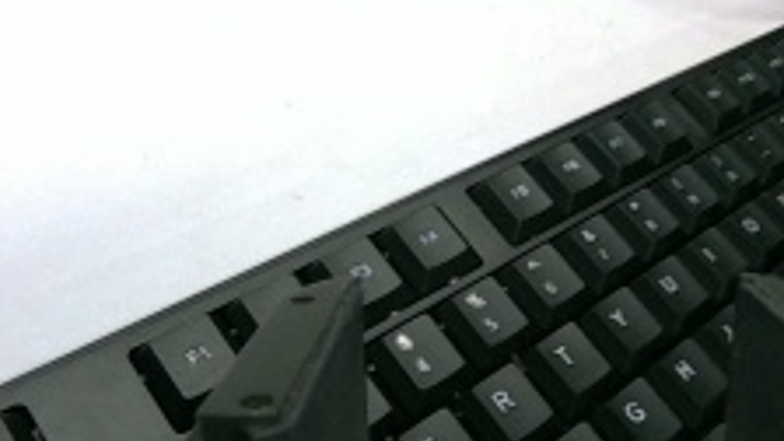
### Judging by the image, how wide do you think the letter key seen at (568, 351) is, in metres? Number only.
0.015

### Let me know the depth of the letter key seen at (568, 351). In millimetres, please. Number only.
167

